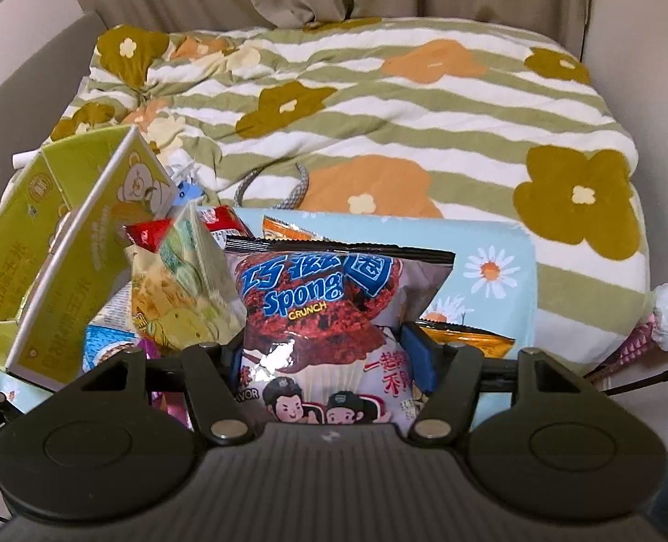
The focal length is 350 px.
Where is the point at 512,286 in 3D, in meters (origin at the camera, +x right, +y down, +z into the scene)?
(0.160, 0.016, 0.281)

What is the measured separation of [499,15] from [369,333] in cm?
134.7

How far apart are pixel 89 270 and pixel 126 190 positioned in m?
0.098

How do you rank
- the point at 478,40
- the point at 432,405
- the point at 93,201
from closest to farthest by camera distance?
the point at 432,405 < the point at 93,201 < the point at 478,40

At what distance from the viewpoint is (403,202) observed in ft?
1.884

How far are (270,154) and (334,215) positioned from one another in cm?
39.7

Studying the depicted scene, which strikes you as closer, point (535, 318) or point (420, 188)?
point (535, 318)

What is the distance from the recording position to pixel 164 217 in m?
0.401

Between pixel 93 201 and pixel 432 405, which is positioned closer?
pixel 432 405

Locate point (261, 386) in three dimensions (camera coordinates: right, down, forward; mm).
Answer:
(-21, 34, 95)

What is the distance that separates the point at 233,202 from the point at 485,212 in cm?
47.1

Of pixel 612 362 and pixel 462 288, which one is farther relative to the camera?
pixel 612 362

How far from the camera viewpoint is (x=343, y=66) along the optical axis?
2.692 ft

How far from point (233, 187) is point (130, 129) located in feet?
1.176

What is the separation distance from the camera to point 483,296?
286 millimetres

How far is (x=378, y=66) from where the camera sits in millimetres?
799

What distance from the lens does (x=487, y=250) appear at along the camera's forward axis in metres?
0.306

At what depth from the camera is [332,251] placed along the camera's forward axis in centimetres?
12.4

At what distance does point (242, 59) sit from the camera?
0.913 metres

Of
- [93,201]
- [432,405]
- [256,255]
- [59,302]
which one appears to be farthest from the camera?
[93,201]

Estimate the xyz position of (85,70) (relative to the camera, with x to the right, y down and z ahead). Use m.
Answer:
(-1.126, -0.886, 1.056)

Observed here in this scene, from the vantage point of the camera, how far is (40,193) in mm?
386

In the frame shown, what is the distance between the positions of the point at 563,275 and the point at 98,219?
0.621 metres
